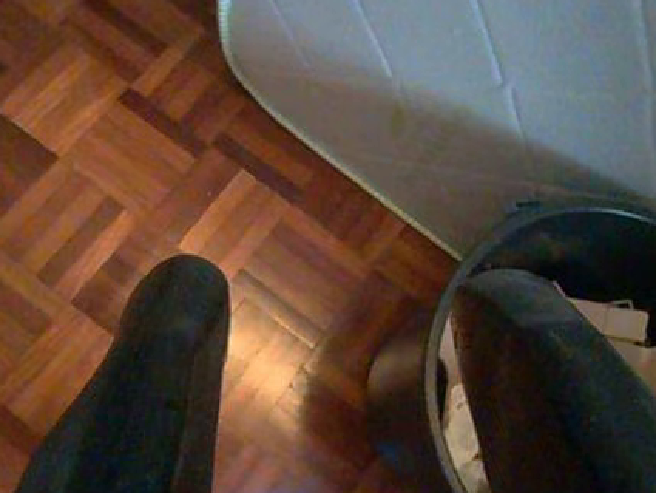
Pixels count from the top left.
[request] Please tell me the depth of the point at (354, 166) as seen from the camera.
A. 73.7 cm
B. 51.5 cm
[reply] A
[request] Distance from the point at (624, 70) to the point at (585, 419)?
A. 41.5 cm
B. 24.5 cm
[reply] A
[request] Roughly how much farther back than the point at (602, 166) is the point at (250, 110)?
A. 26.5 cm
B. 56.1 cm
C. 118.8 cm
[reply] A
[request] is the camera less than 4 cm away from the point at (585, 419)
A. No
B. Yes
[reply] A
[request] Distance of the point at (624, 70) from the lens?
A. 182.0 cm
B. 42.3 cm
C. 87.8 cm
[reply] B
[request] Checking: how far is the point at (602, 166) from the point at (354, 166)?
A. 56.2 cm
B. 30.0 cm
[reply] B
